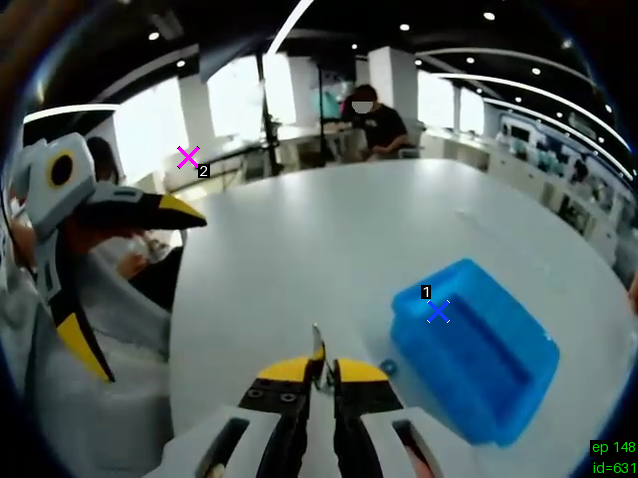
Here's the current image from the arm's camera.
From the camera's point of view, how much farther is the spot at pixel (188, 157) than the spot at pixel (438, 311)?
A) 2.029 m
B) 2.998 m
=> B) 2.998 m
